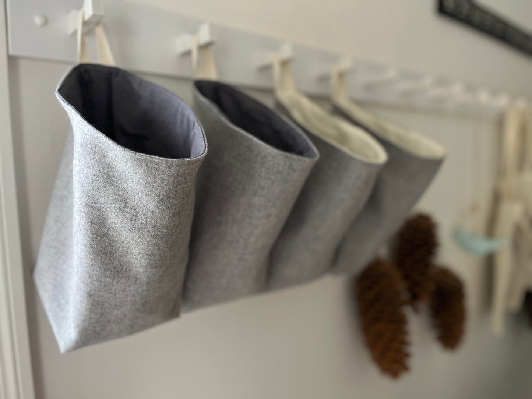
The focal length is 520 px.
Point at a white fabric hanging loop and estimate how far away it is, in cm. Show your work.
Position in the image: (100, 44)
Edges: (77, 14), (109, 66)
Span in pixels = √((109 − 77)² + (66 − 14)²) = 61 px
Real span ≈ 4.8 cm
Depth = focal length × real span ÷ span in pixels = 520 × 4.8 ÷ 61 = 40.9 cm
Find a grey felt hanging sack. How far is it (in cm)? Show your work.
Position in the image: (118, 208)
Edges: (101, 340), (136, 76)
Span in pixels = √((136 − 101)² + (340 − 76)²) = 266 px
Real span ≈ 19.3 cm
Depth = focal length × real span ÷ span in pixels = 520 × 19.3 ÷ 266 = 37.7 cm
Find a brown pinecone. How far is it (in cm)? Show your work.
Position in the image: (383, 315)
Edges: (374, 261), (394, 377)
Span in pixels = √((394 − 374)² + (377 − 261)²) = 118 px
Real span ≈ 14.1 cm
Depth = focal length × real span ÷ span in pixels = 520 × 14.1 ÷ 118 = 62.1 cm
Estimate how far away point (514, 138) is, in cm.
84.9
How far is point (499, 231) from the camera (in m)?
0.86
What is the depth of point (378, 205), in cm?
54.9
